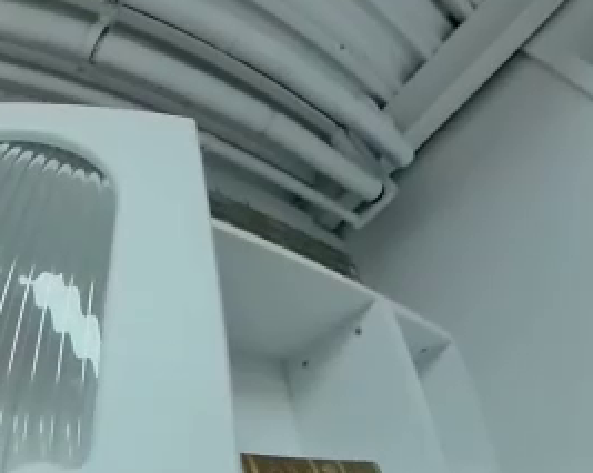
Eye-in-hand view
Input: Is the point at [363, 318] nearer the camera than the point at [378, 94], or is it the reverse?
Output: point at [363, 318]
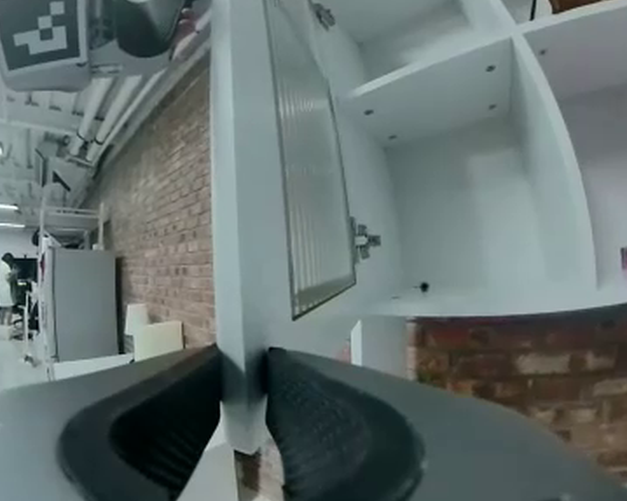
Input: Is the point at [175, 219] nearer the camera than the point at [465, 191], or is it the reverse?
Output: point at [465, 191]
